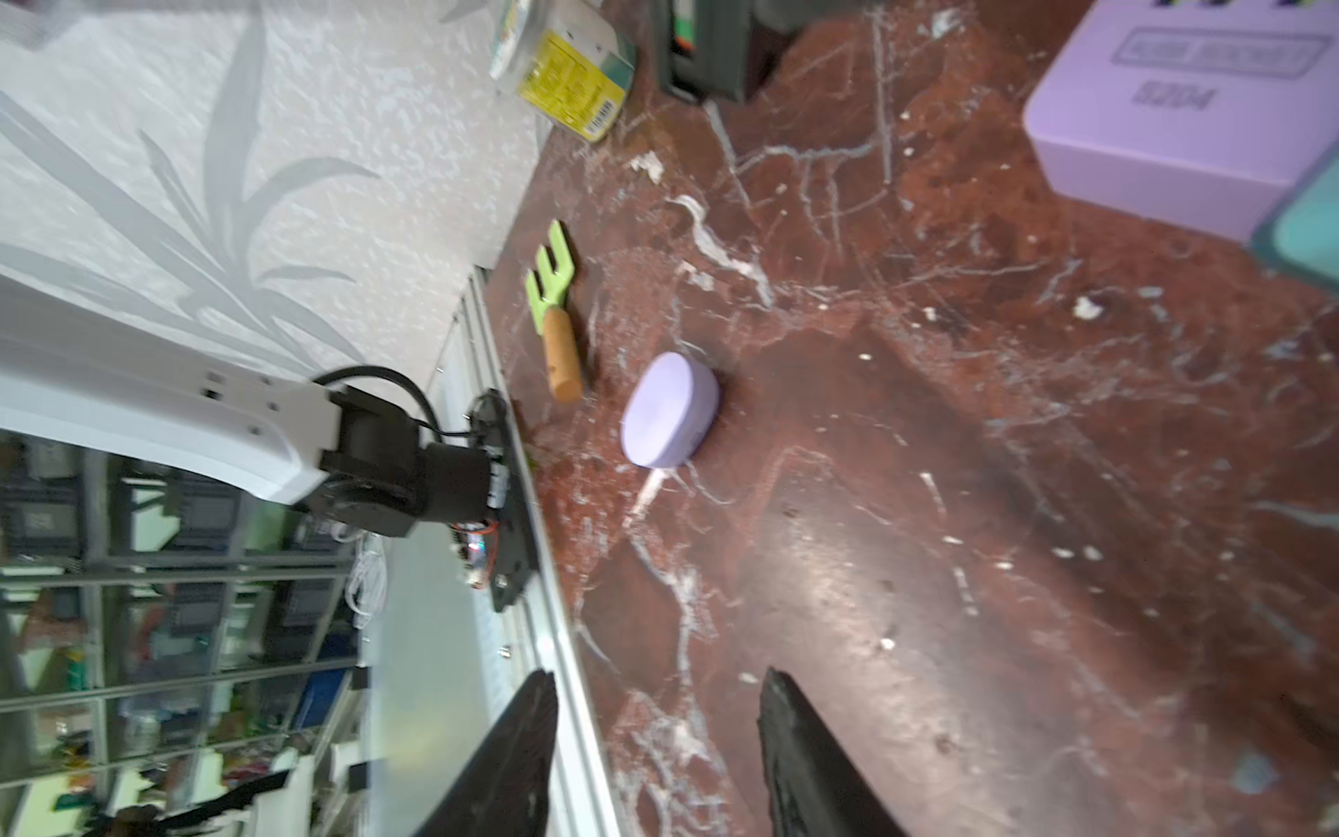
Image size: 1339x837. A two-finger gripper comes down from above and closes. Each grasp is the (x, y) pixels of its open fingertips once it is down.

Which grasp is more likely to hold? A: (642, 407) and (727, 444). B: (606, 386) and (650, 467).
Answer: A

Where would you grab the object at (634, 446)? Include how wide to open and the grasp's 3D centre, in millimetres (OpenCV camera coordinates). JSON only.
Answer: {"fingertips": [[651, 487], [732, 356]], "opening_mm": 82, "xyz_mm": [19, 2, 247]}

